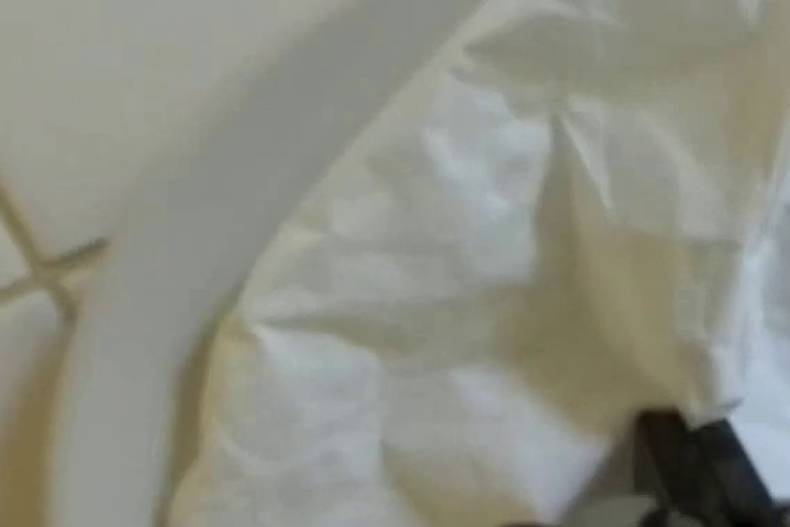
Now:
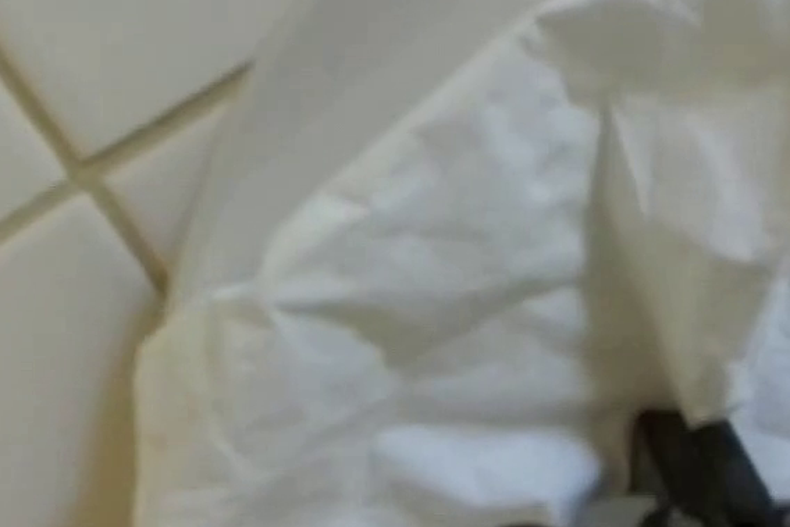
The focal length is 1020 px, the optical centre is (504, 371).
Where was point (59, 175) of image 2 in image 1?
[21, 272]
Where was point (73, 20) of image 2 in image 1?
[52, 139]
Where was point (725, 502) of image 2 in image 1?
on the gripper
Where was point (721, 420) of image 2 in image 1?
moved
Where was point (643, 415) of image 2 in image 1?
moved
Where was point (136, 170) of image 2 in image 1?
[92, 274]
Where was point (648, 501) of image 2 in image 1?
on the gripper
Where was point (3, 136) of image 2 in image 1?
out of view
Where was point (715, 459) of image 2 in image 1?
on the gripper
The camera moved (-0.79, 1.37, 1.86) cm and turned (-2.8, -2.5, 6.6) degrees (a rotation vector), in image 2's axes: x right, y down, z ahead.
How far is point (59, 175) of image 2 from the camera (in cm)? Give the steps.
Same point in image 1: (21, 272)
Lens distortion: small
With the camera's turn undone = (21, 272) rotated by (2.8, 2.5, -6.6) degrees = (61, 277)
Parallax in y = 277 - 175 = 102 px
Pixels from centre = 277 - 371 = -94 px
Depth = (focal length * move down - pixels from centre * move ahead) / parallax = (1020 * 1.37 - (-94) * 1.86) / 102 = (1397.4 - (-174.84)) / 102 = 1572.24 / 102 = 15.4 cm
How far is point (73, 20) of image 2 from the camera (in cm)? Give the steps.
Same point in image 1: (52, 139)
Lens distortion: small
With the camera's turn undone = (52, 139) rotated by (2.8, 2.5, -6.6) degrees = (73, 142)
Parallax in y = 142 - 20 = 122 px
Pixels from centre = 142 - 371 = -229 px
Depth = (focal length * move down - pixels from centre * move ahead) / parallax = (1020 * 1.37 - (-229) * 1.86) / 122 = (1397.4 - (-425.94)) / 122 = 1823.34 / 122 = 14.9 cm
